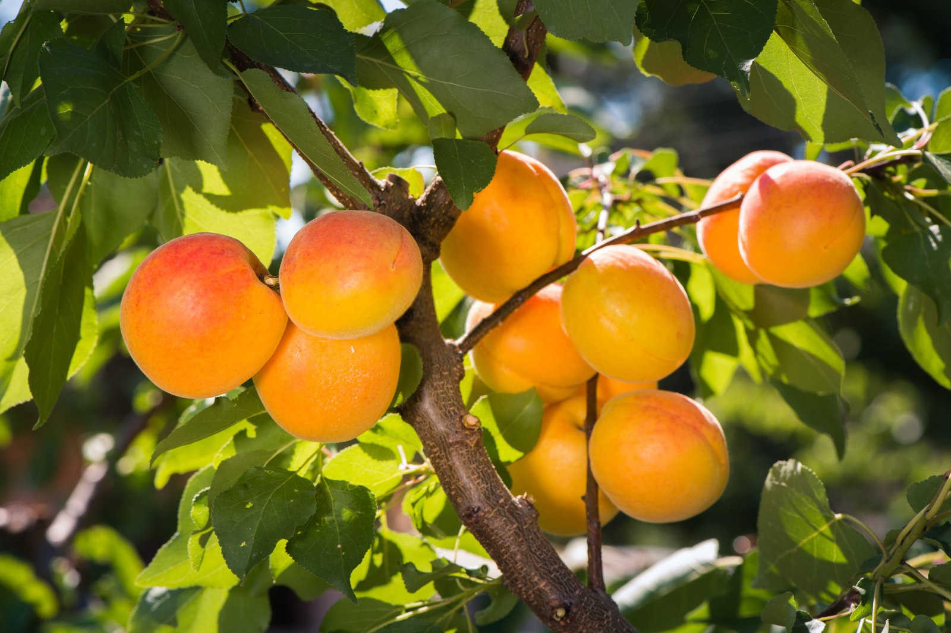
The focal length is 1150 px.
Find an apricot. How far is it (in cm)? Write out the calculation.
Pixel: (201, 315)
Edges: (174, 394), (227, 236)
Span in pixels = √((227 − 174)² + (394 − 236)²) = 167 px
True span ≈ 4.5 cm
Distance = focal length × true span ÷ span in pixels = 1150 × 4.5 ÷ 167 = 31.0 cm
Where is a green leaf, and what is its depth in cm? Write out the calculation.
Pixel: (56, 326)
Edges: (35, 425), (77, 235)
Span in pixels = √((77 − 35)² + (425 − 235)²) = 195 px
True span ≈ 6.2 cm
Distance = focal length × true span ÷ span in pixels = 1150 × 6.2 ÷ 195 = 36.6 cm
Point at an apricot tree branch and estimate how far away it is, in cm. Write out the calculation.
Pixel: (578, 260)
Edges: (456, 342), (741, 194)
Span in pixels = √((741 − 456)² + (342 − 194)²) = 321 px
True span ≈ 10.8 cm
Distance = focal length × true span ÷ span in pixels = 1150 × 10.8 ÷ 321 = 38.7 cm
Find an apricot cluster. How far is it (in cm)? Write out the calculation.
Pixel: (582, 346)
Edges: (499, 158), (670, 520)
Span in pixels = √((670 − 499)² + (520 − 158)²) = 400 px
True span ≈ 13.4 cm
Distance = focal length × true span ÷ span in pixels = 1150 × 13.4 ÷ 400 = 38.5 cm
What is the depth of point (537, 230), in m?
0.377
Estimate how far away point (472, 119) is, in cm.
32.3
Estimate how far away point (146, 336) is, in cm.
31.1
